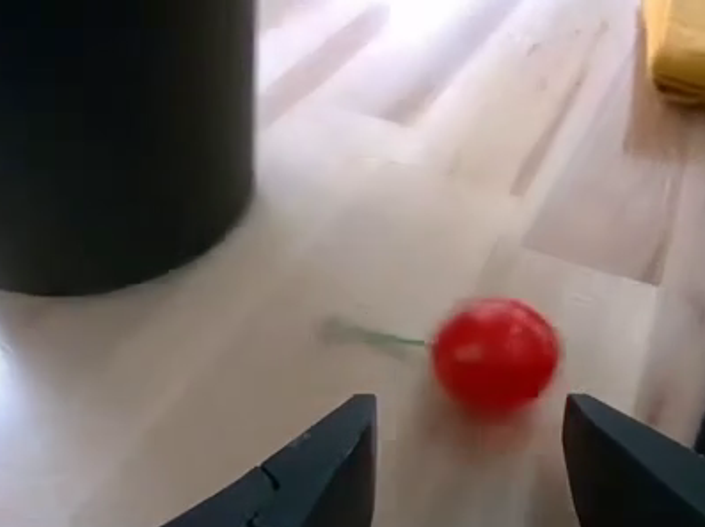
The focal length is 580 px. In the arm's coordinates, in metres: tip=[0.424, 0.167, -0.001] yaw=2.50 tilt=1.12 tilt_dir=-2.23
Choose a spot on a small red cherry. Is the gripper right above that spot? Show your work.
Small red cherry: at (494, 355)
Where the gripper would land: (478, 445)
Gap right in the picture ≈ 0.002 m
Gap up in the picture ≈ 0.009 m
Picture right, in the arm's axes = (cos(yaw), sin(yaw)) = (cos(2.50), sin(2.50)) = (-0.801, 0.598)
Picture up, in the arm's axes = (-sin(yaw), cos(yaw)) = (-0.598, -0.801)
Move = gap right × picture right + gap up × picture up = 0.002 × (-0.801, 0.598) + 0.009 × (-0.598, -0.801) = (-0.007, -0.006) m
Goal = tip + move = (0.424, 0.167) + (-0.007, -0.006) = (0.417, 0.161) m
Distance to move = √((-0.007)² + (-0.006)²) = 0.009 m
Lined up (within 0.02 m)? 0.009 < 0.02, so yes
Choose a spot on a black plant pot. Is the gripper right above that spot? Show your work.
Black plant pot: at (52, 144)
Where the gripper would land: (478, 445)
Gap right in the picture ≈ -0.080 m
Gap up in the picture ≈ 0.033 m
Picture right, in the arm's axes = (cos(yaw), sin(yaw)) = (cos(2.50), sin(2.50)) = (-0.801, 0.598)
Picture up, in the arm's axes = (-sin(yaw), cos(yaw)) = (-0.598, -0.801)
Move = gap right × picture right + gap up × picture up = -0.080 × (-0.801, 0.598) + 0.033 × (-0.598, -0.801) = (0.044, -0.074) m
Goal = tip + move = (0.424, 0.167) + (0.044, -0.074) = (0.468, 0.093) m
Distance to move = √(0.044² + (-0.074)²) = 0.086 m
Lined up (within 0.02 m)? 0.086 ≥ 0.02, so no
